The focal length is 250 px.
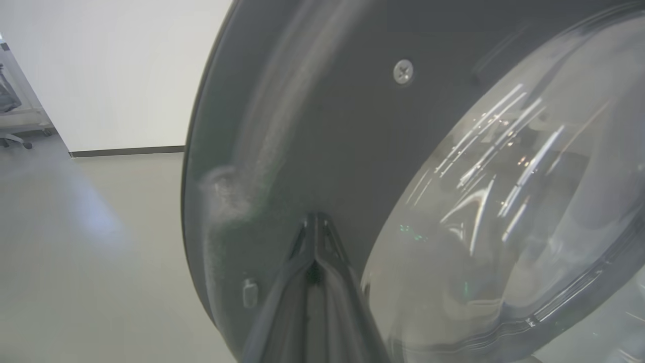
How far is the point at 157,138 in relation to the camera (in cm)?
132.5

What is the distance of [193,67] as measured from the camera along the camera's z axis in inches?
45.53

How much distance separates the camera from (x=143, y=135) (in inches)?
51.41
